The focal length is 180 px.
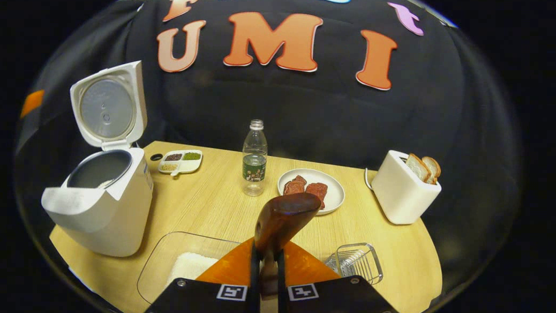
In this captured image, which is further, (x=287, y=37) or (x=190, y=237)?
(x=287, y=37)

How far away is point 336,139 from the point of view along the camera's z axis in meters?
0.67

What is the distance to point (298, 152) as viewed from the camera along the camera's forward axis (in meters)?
0.72

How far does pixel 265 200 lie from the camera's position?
0.45m

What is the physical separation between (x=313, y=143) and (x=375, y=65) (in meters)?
0.46

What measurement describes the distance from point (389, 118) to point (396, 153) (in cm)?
22.8

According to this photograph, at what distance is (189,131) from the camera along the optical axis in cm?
73.7

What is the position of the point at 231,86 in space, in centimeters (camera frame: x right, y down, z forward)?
(-17.8, -31.8, 61.0)

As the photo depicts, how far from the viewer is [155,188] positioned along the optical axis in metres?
0.42

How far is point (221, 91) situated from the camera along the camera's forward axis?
0.63 meters

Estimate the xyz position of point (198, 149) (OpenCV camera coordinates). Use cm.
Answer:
(-33.4, -3.4, 66.9)

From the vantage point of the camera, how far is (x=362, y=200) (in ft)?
1.53

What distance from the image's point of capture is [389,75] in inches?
19.83

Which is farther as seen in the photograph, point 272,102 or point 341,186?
point 272,102

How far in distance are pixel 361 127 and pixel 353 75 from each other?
0.23 m

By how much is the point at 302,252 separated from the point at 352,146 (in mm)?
650

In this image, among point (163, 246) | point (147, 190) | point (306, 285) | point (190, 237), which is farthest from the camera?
point (147, 190)

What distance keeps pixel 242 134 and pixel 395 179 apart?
604mm

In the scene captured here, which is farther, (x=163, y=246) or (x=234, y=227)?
(x=234, y=227)

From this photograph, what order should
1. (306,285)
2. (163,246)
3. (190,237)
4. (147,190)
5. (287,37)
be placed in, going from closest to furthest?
(306,285) < (163,246) < (190,237) < (147,190) < (287,37)

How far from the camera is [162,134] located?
0.76m

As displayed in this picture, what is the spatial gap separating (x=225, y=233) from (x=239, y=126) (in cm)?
50.0

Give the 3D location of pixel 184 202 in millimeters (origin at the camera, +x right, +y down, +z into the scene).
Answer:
(-249, 140, 396)
